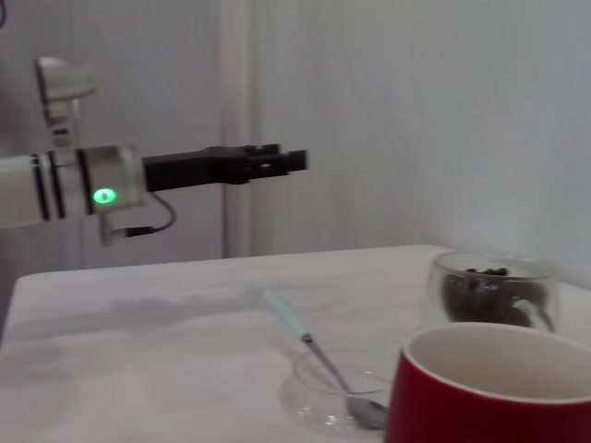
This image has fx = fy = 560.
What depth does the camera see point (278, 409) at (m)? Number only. 0.4
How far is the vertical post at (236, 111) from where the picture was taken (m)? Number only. 1.8
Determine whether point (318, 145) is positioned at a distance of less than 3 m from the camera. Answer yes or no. yes
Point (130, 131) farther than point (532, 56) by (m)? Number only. 0.9
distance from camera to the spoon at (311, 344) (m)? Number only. 0.4
